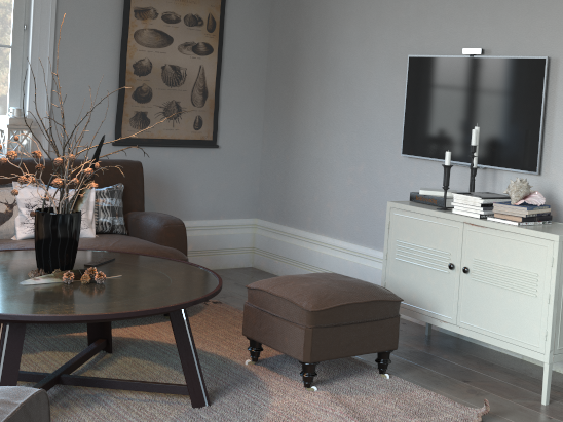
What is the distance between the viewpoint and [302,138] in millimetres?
6341

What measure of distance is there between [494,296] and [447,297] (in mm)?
314

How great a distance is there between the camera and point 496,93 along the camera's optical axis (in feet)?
15.7

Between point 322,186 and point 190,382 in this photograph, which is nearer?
point 190,382

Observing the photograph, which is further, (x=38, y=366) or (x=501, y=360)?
(x=501, y=360)

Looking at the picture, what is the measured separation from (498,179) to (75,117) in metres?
2.75

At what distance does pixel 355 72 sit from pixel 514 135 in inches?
57.1

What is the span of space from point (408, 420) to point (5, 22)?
3.55m

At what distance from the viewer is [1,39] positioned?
5661 millimetres

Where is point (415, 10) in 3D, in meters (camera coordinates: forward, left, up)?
(5.36, -0.80, 1.20)

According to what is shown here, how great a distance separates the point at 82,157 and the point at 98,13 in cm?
93

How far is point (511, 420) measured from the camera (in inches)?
149

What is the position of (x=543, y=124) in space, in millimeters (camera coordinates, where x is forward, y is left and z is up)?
(4581, -1352, 442)

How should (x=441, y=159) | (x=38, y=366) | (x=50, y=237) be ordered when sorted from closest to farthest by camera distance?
(x=50, y=237) → (x=38, y=366) → (x=441, y=159)

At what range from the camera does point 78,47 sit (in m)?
5.89

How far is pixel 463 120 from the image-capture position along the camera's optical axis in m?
5.00

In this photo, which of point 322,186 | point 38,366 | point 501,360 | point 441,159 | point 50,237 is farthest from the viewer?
point 322,186

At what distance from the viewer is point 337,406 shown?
12.4 feet

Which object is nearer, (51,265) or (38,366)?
(51,265)

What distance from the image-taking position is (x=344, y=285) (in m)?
4.17

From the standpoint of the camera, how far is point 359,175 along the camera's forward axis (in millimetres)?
5837

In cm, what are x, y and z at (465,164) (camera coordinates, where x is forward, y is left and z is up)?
(499, -102, 25)

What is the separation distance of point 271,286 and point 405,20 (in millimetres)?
2106
